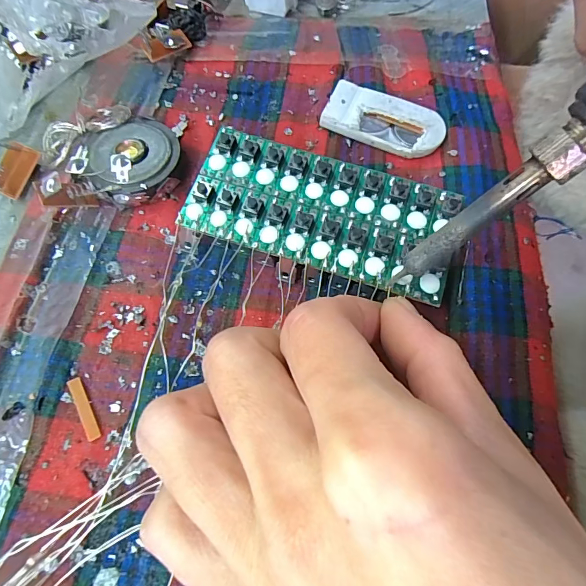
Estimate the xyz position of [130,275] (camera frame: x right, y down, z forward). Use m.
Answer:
(-0.061, -0.007, 0.149)

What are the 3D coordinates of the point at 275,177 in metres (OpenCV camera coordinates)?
(-0.006, -0.042, 0.148)

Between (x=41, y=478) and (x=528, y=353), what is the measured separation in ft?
0.527

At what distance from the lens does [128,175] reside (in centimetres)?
15.4

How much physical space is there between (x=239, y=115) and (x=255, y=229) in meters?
0.071

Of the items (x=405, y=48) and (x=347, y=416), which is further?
(x=405, y=48)

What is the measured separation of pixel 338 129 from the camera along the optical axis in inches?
6.75

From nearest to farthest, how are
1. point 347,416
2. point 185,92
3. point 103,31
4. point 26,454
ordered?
point 347,416
point 26,454
point 103,31
point 185,92

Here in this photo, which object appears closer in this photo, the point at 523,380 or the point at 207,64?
the point at 523,380

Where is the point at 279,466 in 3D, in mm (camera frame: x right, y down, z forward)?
(-3, 32, 73)

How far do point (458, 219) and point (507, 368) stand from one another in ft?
0.180

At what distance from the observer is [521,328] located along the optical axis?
13.8 cm

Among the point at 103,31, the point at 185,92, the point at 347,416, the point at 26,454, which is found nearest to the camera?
the point at 347,416

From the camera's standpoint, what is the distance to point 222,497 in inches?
3.15

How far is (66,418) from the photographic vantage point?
0.421 feet

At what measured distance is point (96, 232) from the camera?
157mm

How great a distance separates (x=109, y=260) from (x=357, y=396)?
0.119 metres

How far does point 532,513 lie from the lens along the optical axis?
0.205 feet

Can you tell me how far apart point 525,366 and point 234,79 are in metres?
0.172

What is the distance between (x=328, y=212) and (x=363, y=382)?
8.5 centimetres

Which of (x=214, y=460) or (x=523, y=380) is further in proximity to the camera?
(x=523, y=380)

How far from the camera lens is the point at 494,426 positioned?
89mm

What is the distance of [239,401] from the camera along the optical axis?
84 millimetres
